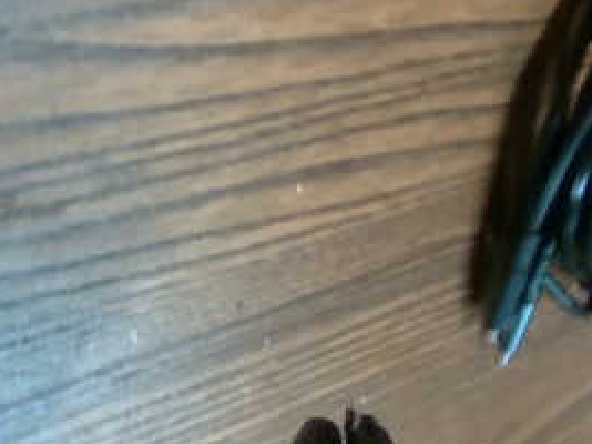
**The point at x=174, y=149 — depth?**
148 millimeters

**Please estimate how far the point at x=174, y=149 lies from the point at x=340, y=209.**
47 millimeters

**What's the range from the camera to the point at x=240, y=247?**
166 millimeters

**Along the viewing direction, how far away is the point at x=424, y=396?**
225 millimeters

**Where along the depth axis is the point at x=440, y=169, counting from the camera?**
188 millimeters

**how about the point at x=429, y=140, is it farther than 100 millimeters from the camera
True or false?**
True

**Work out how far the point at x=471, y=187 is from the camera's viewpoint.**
197 millimeters

